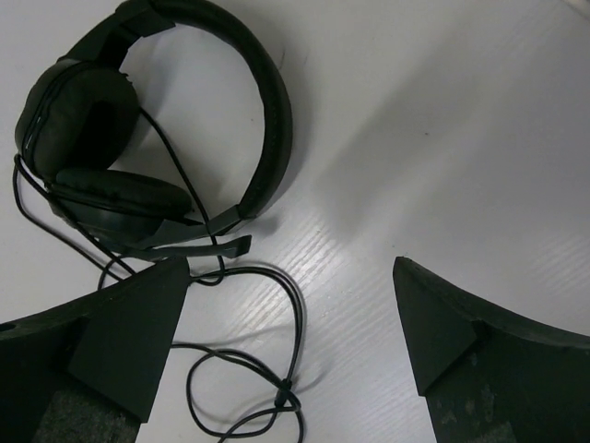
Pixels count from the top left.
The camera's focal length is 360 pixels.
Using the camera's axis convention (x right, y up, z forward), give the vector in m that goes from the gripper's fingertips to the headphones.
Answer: (-0.133, 0.085, 0.074)
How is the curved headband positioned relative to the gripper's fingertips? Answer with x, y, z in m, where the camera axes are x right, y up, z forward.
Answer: (-0.101, 0.148, 0.083)
